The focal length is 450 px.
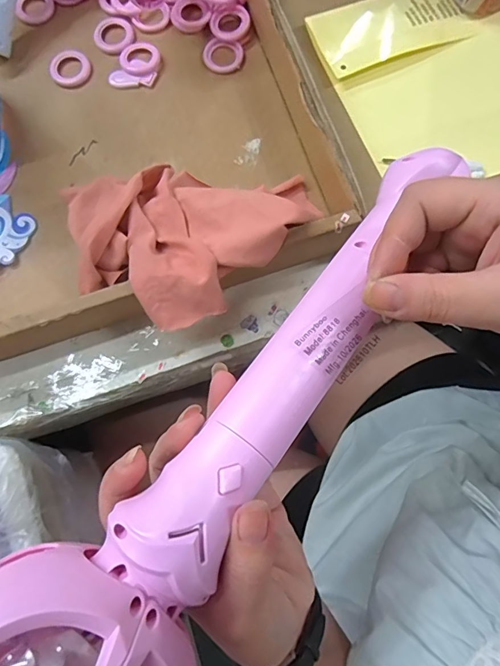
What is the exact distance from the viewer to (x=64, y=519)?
1.223 ft

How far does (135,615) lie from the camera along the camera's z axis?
156 millimetres

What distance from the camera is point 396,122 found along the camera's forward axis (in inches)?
16.32

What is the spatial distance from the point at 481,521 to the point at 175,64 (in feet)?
1.47

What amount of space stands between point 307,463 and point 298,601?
28.6cm

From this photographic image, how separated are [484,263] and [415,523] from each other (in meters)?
0.17

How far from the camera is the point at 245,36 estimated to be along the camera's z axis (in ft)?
1.40

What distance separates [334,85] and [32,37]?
29.6cm

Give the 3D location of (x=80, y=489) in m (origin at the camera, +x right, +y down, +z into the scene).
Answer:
(-0.145, 0.134, 0.387)

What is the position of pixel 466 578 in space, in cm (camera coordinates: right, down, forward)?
(11.3, 12.9, 23.7)

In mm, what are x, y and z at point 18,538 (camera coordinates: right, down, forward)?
(-165, 146, 322)

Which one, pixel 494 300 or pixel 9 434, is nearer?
pixel 494 300

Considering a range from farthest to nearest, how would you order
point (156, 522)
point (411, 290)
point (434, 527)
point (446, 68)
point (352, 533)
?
point (446, 68)
point (352, 533)
point (434, 527)
point (411, 290)
point (156, 522)

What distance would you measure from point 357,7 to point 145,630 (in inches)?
19.94

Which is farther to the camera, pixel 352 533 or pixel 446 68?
pixel 446 68

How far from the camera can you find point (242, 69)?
425mm

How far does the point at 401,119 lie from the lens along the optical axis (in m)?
0.41

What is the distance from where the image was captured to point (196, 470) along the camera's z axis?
18.4 cm

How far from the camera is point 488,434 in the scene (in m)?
0.38

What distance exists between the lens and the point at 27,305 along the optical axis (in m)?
0.38

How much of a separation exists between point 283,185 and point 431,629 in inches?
12.93

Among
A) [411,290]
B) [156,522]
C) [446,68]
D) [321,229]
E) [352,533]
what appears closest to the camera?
[156,522]

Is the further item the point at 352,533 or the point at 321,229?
the point at 352,533
